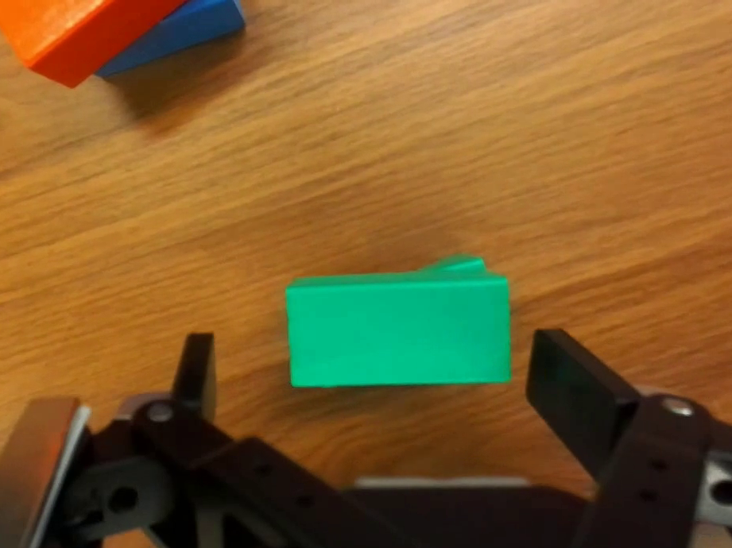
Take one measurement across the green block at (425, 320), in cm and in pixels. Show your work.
Real span ≈ 6.0 cm
Edge pixels: (288, 325), (508, 318)
Span in the image = sqrt((508 - 288)^2 + (325 - 318)^2) = 220 px
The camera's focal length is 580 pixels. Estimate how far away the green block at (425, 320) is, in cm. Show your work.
Depth = focal length * real span / span in the image = 580 * 6.0 / 220 = 15.8 cm
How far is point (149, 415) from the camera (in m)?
0.111
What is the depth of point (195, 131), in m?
0.223
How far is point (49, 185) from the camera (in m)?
0.233
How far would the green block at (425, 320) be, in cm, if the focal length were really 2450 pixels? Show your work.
Depth = focal length * real span / span in the image = 2450 * 6.0 / 220 = 66.8 cm
